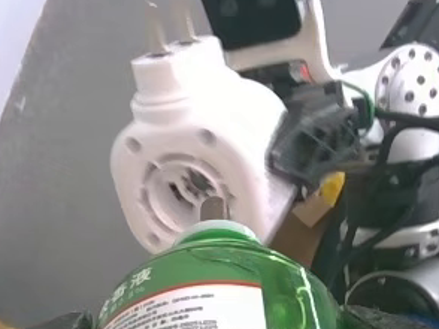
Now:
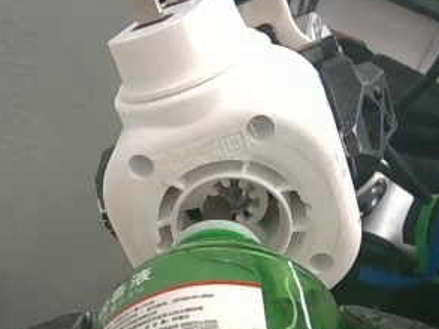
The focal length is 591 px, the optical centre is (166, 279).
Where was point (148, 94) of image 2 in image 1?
moved
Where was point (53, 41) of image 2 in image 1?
hidden
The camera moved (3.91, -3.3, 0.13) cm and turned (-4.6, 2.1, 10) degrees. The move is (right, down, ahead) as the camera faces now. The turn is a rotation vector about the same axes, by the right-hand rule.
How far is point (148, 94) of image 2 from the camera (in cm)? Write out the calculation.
Same point in image 1: it moved, so can't triangulate
Depth ≈ 12.7 cm
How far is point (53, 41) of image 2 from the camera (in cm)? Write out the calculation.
Same point in image 1: hidden, so can't triangulate
Depth ≈ 64.6 cm
